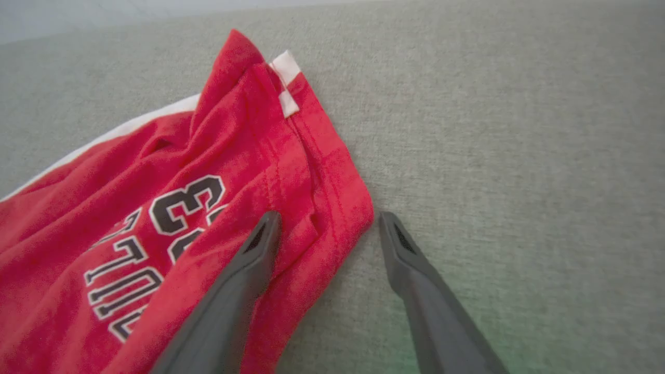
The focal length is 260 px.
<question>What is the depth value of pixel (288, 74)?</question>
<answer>150 millimeters</answer>
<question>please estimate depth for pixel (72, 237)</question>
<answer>114 millimeters</answer>
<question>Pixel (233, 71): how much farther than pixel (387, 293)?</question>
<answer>32 millimeters</answer>
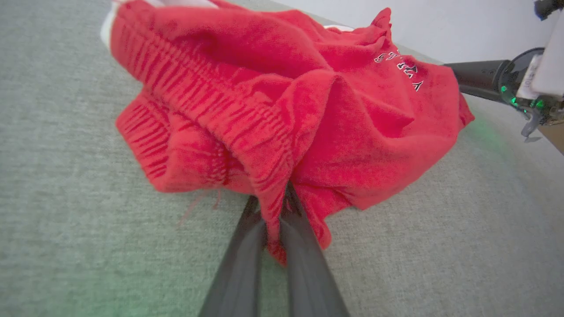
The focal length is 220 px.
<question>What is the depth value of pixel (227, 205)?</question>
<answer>100 millimeters</answer>
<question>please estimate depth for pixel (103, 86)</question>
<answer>107 millimeters</answer>
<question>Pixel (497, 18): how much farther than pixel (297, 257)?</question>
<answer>447 millimeters</answer>
